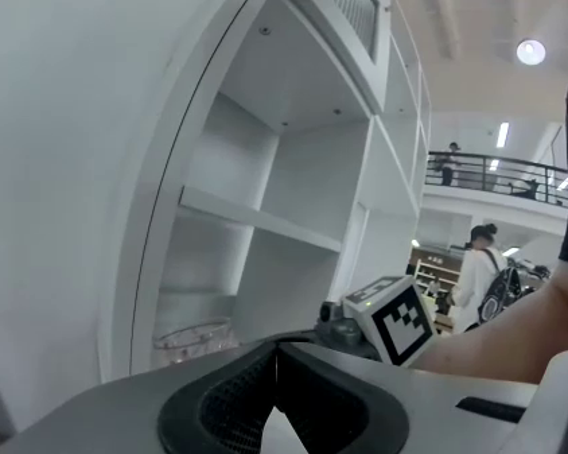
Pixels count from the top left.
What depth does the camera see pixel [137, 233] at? 11 cm
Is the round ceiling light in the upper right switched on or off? The round ceiling light is switched on.
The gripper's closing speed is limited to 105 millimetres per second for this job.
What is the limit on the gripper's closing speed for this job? The gripper's closing speed is limited to 105 millimetres per second.
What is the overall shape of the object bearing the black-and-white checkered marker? The object bearing the marker is shaped like a cube.
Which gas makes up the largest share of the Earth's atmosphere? Nitrogen makes up the largest share of the Earth's atmosphere.
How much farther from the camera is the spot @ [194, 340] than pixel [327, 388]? 26 cm
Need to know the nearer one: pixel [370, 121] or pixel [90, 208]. pixel [90, 208]
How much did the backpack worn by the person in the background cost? The price of the backpack cannot be determined from the photo.
